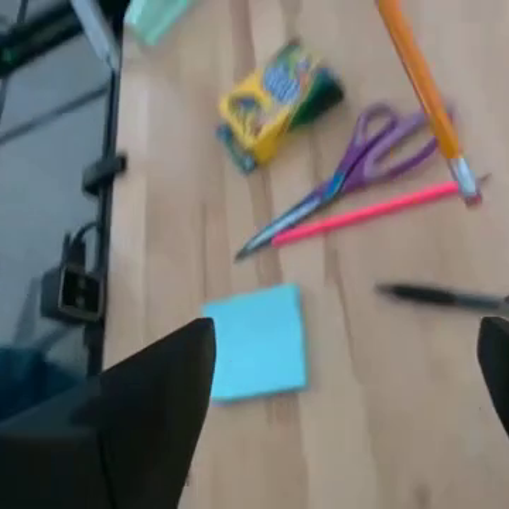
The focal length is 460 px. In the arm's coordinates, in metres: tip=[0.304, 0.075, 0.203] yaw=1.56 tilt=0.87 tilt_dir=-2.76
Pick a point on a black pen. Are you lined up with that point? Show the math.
Black pen: pixel (489, 303)
Going straight down, the gripper lands at: (459, 414)
Gap right in the picture ≈ 0.029 m
Gap up in the picture ≈ 0.067 m
Picture right, in the arm's axes = (cos(yaw), sin(yaw)) = (cos(1.56), sin(1.56)) = (0.011, 1.000)
Picture up, in the arm's axes = (-sin(yaw), cos(yaw)) = (-1.000, 0.011)
Move = gap right × picture right + gap up × picture up = 0.029 × (0.011, 1.000) + 0.067 × (-1.000, 0.011) = (-0.067, 0.030) m
New position = tip + move = (0.304, 0.075) + (-0.067, 0.030) = (0.237, 0.105) m
Length of the move = √((-0.067)² + 0.030²) = 0.073 m
Lined up (within 0.02 m)? 0.073 ≥ 0.02, so no
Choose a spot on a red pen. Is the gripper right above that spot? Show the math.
Red pen: pixel (369, 212)
Going straight down, the gripper lands at: (459, 414)
Gap right in the picture ≈ -0.045 m
Gap up in the picture ≈ 0.150 m
Picture right, in the arm's axes = (cos(yaw), sin(yaw)) = (cos(1.56), sin(1.56)) = (0.011, 1.000)
Picture up, in the arm's axes = (-sin(yaw), cos(yaw)) = (-1.000, 0.011)
Move = gap right × picture right + gap up × picture up = -0.045 × (0.011, 1.000) + 0.150 × (-1.000, 0.011) = (-0.150, -0.043) m
New position = tip + move = (0.304, 0.075) + (-0.150, -0.043) = (0.154, 0.032) m
Length of the move = √((-0.150)² + (-0.043)²) = 0.156 m
Lined up (within 0.02 m)? 0.156 ≥ 0.02, so no
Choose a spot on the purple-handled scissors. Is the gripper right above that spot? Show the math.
Purple-handled scissors: pixel (358, 160)
Going straight down, the gripper lands at: (459, 414)
Gap right in the picture ≈ -0.050 m
Gap up in the picture ≈ 0.196 m
Picture right, in the arm's axes = (cos(yaw), sin(yaw)) = (cos(1.56), sin(1.56)) = (0.011, 1.000)
Picture up, in the arm's axes = (-sin(yaw), cos(yaw)) = (-1.000, 0.011)
Move = gap right × picture right + gap up × picture up = -0.050 × (0.011, 1.000) + 0.196 × (-1.000, 0.011) = (-0.197, -0.048) m
New position = tip + move = (0.304, 0.075) + (-0.197, -0.048) = (0.107, 0.027) m
Length of the move = √((-0.197)² + (-0.048)²) = 0.203 m
Lined up (within 0.02 m)? 0.203 ≥ 0.02, so no
